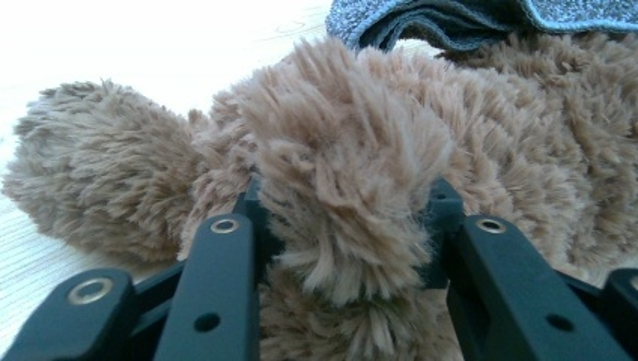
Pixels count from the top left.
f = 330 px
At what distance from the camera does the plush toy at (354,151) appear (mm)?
The camera is 78 mm from the plush toy at (354,151).
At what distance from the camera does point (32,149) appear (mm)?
The camera is 131 mm from point (32,149).
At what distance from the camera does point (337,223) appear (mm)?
The camera is 77 mm from point (337,223).
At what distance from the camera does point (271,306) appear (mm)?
The camera is 88 mm from point (271,306).
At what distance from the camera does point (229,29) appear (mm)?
The camera is 279 mm from point (229,29).
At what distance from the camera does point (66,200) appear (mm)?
The camera is 129 mm from point (66,200).
